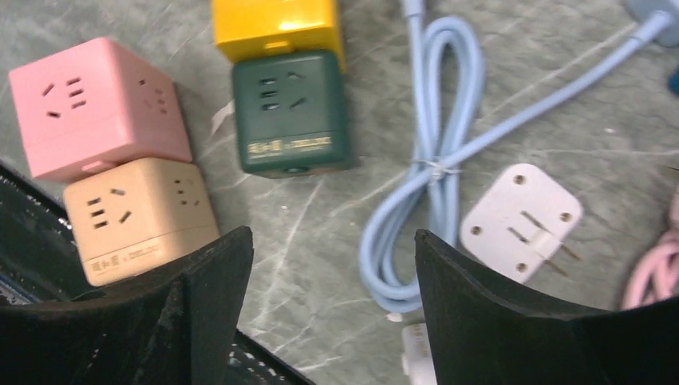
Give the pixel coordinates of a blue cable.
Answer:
(436,160)

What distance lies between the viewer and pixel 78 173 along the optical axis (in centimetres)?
17.9

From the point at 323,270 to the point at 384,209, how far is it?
7.1 centimetres

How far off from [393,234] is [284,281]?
0.081 metres

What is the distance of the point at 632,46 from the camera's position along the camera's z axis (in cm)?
19.9

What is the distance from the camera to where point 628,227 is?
221mm

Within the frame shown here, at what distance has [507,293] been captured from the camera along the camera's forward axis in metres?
0.078

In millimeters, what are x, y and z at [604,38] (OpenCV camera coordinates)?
(161, -95, 214)

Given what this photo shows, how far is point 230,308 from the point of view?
0.120m

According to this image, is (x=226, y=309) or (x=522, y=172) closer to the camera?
(x=226, y=309)

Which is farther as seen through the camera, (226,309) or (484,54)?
(484,54)

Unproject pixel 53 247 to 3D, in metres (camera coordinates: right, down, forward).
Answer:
(-0.209, 0.040, 0.245)

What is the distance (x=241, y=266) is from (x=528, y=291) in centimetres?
9.9

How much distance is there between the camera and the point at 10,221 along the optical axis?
0.245m

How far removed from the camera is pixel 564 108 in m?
0.218

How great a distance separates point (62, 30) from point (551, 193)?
0.338 metres

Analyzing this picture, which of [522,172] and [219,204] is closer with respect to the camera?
[522,172]

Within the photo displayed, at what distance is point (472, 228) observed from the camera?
0.706 ft
